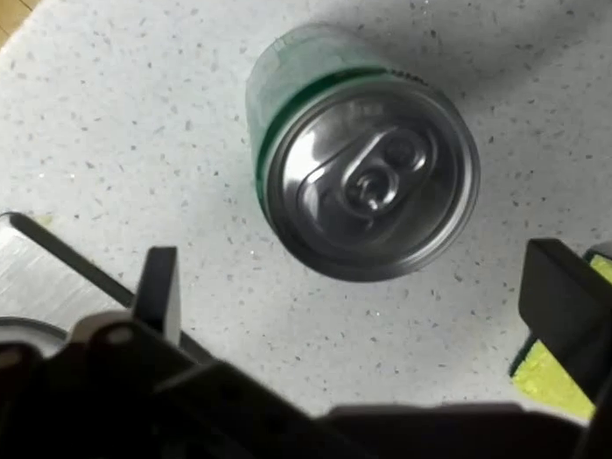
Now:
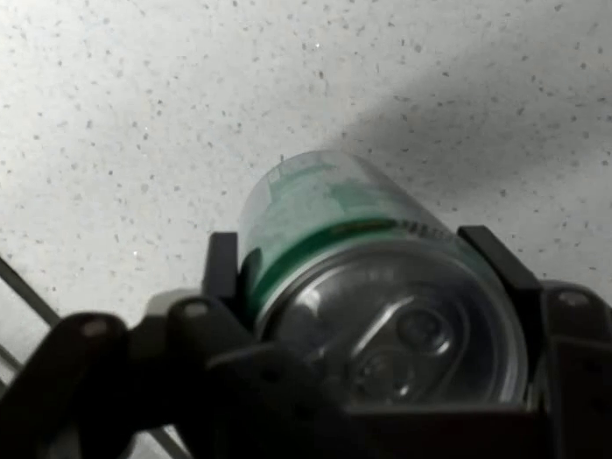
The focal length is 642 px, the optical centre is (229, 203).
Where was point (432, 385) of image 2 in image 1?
moved
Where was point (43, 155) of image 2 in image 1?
[142, 165]
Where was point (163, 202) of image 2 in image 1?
hidden
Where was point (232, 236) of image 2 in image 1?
moved
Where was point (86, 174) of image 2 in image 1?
[190, 178]
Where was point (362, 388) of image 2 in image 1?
moved
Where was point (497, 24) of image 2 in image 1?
out of view
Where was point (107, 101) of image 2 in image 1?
[204, 97]
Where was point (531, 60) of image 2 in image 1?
out of view
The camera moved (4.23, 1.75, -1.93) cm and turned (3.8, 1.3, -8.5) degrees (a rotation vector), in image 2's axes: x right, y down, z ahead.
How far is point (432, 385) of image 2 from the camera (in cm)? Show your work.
In image 1: it moved, so can't triangulate
Depth ≈ 13.1 cm
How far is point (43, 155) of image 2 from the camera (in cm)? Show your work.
In image 1: (142, 165)
Lens distortion: small
With the camera's turn undone = (142, 165) rotated by (-3.8, -1.3, 8.5) degrees = (131, 194)
Shift in x = 131 - 43 = 88 px
Pixels from centre = 131 - 229 = -98 px
Depth = (focal length · move right - pixels from centre · move ahead) / shift = (642 · 4.23 - (-98) · (-1.93)) / 88 = (2715.66 - 189.14) / 88 = 2526.52 / 88 = 28.7 cm
